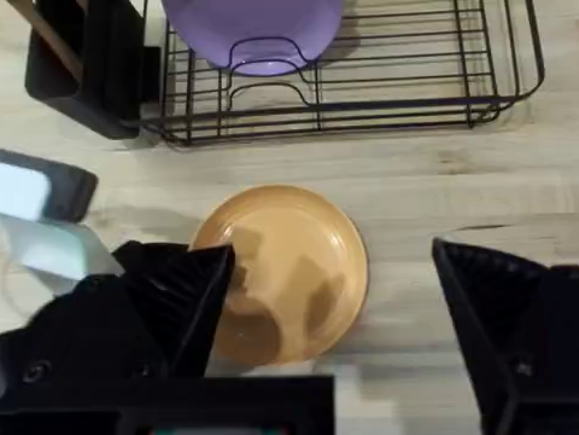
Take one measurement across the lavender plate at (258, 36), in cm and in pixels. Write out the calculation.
Real span ≈ 15.9 cm
Edge pixels: (181, 38), (333, 38)
Apparent span = 333 - 181 = 152 px
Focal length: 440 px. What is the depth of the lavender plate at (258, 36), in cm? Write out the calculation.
Distance from the camera = focal length · real span / apparent span = 440 · 15.9 / 152 = 46.0 cm
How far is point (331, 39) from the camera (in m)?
0.469
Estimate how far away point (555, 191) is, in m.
0.464
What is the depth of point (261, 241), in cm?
46.3
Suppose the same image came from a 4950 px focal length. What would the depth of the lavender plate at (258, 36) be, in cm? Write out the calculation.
Distance from the camera = focal length · real span / apparent span = 4950 · 15.9 / 152 = 517.8 cm
